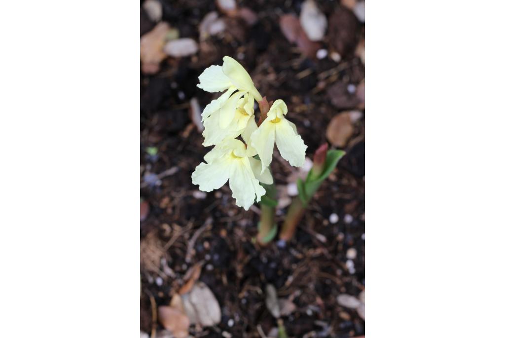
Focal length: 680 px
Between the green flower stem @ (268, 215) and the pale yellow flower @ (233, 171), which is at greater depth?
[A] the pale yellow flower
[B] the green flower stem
B
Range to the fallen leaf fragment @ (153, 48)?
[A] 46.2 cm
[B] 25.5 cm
A
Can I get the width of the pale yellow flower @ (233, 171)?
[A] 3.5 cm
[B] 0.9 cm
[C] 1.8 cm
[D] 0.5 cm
A
